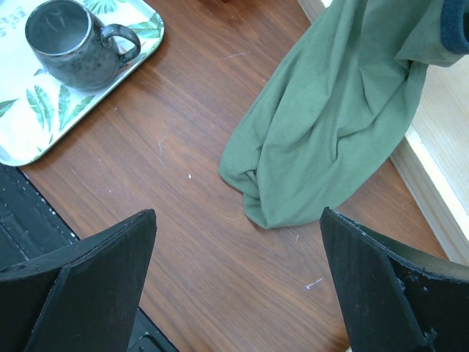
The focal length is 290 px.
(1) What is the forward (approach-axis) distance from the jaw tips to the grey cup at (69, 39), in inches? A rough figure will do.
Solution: 11 inches
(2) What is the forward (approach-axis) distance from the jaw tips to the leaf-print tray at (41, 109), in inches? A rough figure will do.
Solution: 10 inches
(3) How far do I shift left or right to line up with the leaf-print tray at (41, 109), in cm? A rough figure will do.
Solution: 29 centimetres left
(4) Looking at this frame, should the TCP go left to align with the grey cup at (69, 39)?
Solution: yes
